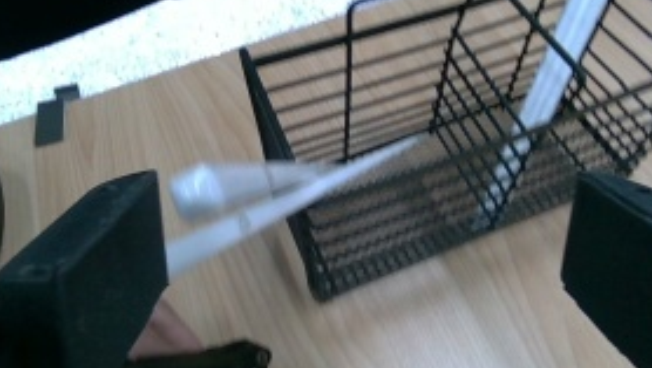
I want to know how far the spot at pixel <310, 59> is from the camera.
413 millimeters
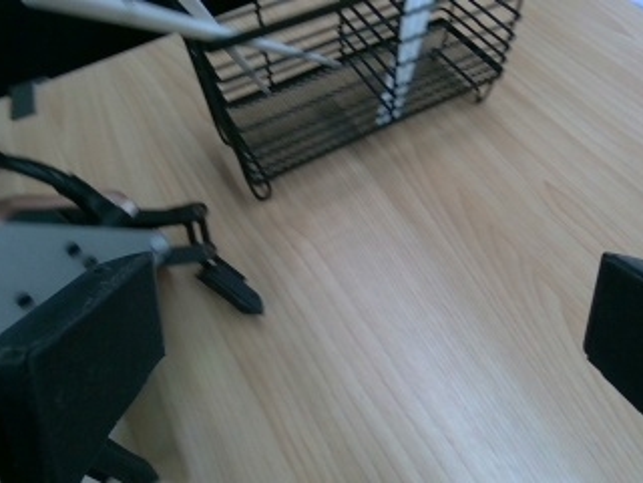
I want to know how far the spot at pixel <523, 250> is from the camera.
270 millimeters
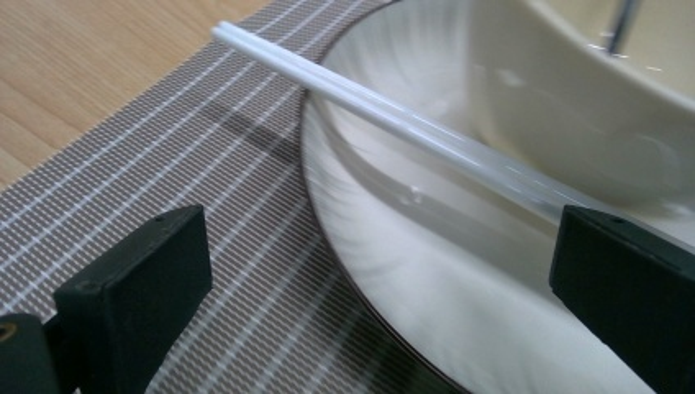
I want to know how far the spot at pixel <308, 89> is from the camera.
121 millimeters
